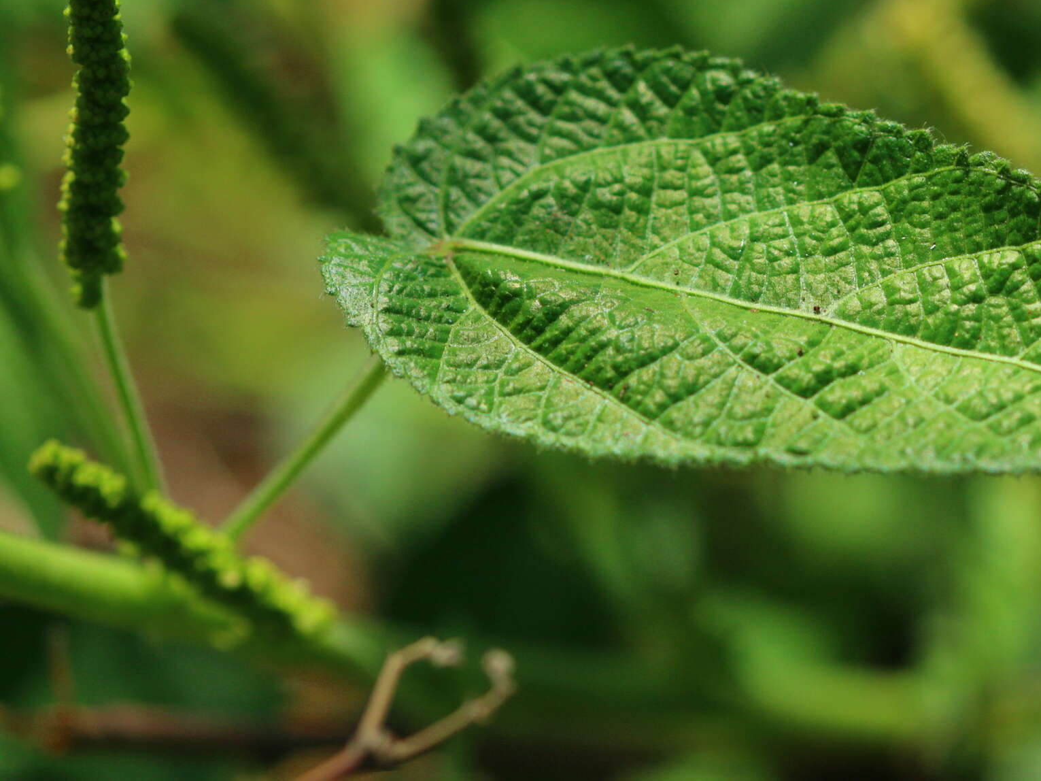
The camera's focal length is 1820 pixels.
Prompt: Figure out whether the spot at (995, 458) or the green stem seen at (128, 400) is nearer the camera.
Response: the spot at (995, 458)

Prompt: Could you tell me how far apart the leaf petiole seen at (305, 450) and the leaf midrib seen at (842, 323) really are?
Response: 43 mm

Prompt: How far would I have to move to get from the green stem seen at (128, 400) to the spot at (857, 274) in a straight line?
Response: 55 mm

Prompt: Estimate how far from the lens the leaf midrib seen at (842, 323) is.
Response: 120 mm

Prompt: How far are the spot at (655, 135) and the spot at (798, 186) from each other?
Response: 12 mm

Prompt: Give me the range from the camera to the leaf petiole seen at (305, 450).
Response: 136 mm

